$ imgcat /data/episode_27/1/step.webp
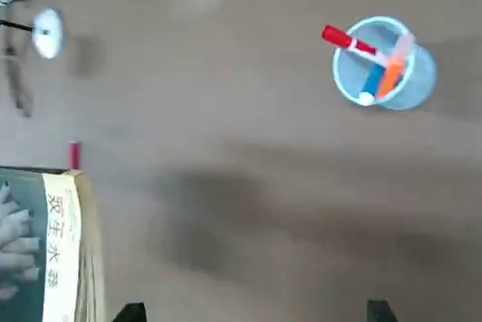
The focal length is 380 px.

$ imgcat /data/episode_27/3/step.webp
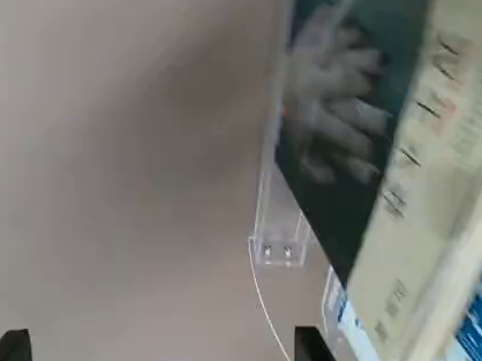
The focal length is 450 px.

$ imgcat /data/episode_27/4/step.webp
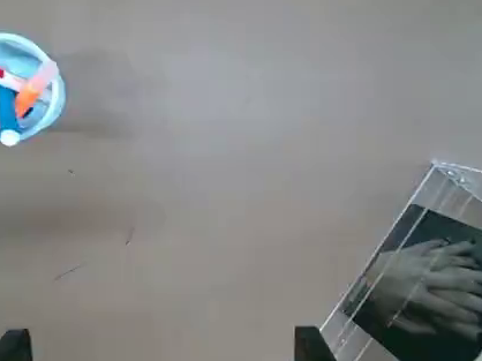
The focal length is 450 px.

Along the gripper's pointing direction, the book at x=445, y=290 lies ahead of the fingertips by 30cm.
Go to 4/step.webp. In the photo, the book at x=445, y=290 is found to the right of the gripper.
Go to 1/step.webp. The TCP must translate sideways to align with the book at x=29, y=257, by 25cm to the left.
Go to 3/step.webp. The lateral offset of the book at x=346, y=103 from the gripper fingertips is 9cm to the right.
